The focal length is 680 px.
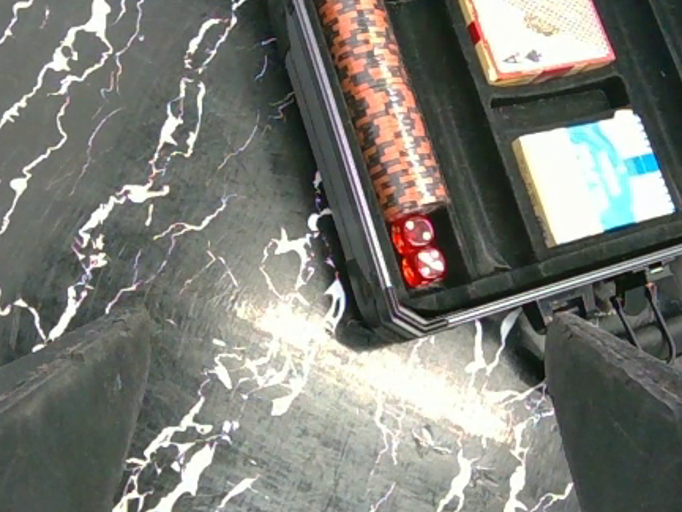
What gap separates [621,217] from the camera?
0.391 meters

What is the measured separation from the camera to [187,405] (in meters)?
0.336

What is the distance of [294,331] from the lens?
0.359 m

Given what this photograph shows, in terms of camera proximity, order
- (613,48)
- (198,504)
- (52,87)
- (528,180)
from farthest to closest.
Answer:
(613,48), (528,180), (52,87), (198,504)

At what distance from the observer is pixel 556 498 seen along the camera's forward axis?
1.245 ft

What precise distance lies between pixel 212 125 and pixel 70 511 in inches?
11.17

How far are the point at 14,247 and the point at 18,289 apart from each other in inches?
0.82

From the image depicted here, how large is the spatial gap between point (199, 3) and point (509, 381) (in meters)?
0.276

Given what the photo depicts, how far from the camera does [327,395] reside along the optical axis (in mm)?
357

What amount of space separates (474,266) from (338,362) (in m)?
0.092

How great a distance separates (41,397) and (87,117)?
282 mm

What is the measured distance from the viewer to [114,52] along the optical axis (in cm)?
36.4

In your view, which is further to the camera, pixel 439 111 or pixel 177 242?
pixel 439 111

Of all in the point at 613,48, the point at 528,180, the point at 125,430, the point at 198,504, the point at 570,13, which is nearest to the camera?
the point at 125,430

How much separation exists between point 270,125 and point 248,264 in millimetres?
80

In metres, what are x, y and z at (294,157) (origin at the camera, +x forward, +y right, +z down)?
(0.379, -0.026, -0.055)

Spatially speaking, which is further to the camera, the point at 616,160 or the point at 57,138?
the point at 616,160

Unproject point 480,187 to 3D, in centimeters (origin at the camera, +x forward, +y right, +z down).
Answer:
(39.7, 8.2, -4.0)

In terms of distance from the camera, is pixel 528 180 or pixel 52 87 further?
pixel 528 180

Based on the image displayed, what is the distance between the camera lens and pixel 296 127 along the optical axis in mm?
384

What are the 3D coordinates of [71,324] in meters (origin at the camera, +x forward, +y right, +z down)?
(0.330, -0.129, 0.033)

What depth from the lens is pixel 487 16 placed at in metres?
0.397

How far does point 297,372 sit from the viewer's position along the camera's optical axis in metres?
0.355
